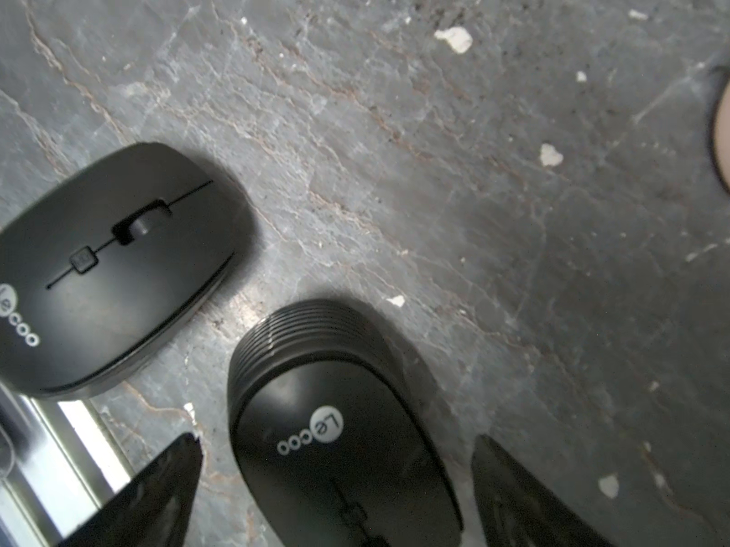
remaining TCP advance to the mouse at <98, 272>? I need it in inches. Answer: About 0.8 inches.
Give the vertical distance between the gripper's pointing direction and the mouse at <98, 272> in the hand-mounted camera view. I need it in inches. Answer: 1.8 inches up.
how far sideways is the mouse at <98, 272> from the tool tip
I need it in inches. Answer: 2.9 inches to the left.
